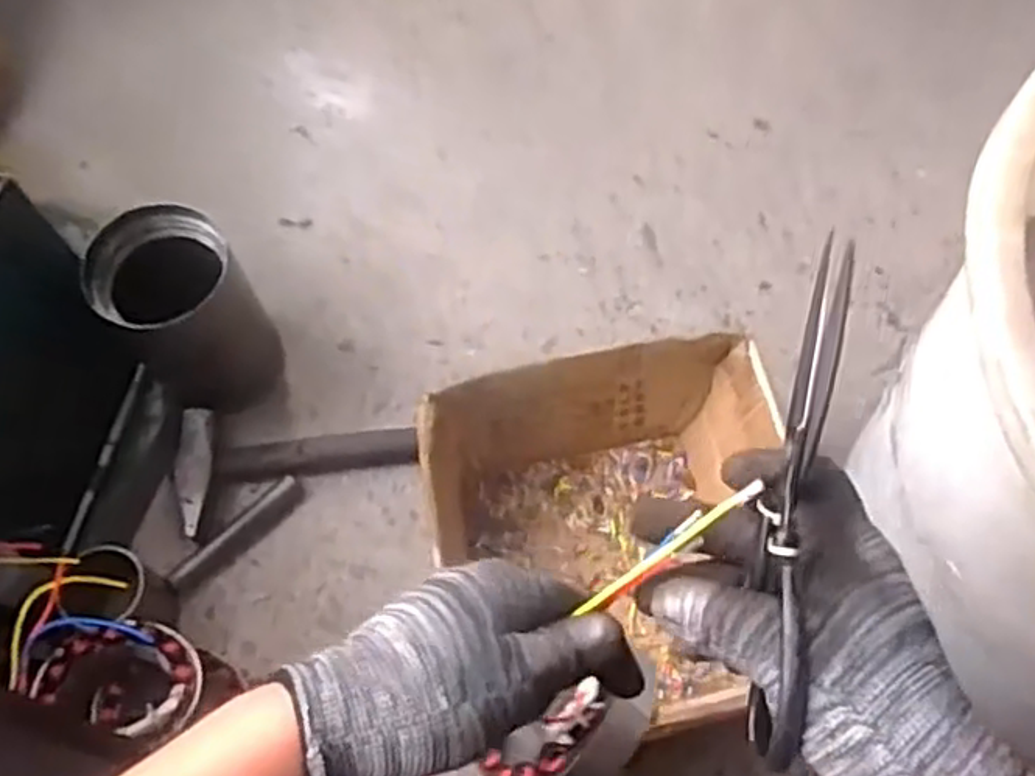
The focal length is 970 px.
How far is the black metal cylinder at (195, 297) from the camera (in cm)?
87.4
